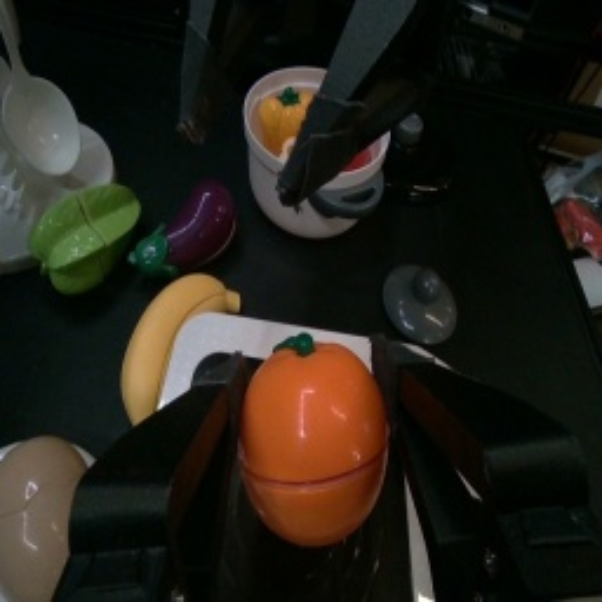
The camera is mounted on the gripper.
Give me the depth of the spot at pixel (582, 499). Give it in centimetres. Approx. 7 cm.
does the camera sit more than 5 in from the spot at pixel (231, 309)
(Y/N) Y.
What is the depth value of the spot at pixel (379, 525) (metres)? Approx. 0.15 m.
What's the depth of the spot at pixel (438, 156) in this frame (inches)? Approx. 12 in.
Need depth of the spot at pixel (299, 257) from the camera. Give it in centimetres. Approx. 26 cm.
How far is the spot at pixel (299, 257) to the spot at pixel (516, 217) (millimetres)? Approx. 190 mm.
